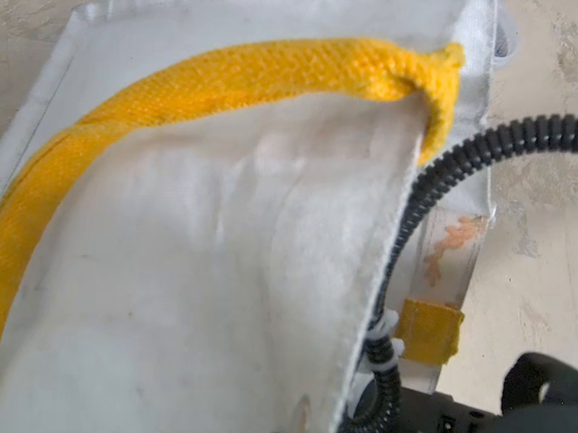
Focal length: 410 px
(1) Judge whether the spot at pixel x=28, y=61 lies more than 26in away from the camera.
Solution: no
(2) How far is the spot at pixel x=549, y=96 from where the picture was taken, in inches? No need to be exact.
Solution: Roughly 18in from the viewpoint.
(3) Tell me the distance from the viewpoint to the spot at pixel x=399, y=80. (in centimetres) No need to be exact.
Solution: 9cm or so.
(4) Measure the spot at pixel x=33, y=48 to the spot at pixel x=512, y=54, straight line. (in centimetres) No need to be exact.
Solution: Around 43cm.
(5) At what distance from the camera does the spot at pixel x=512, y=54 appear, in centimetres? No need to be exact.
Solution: Roughly 41cm from the viewpoint.
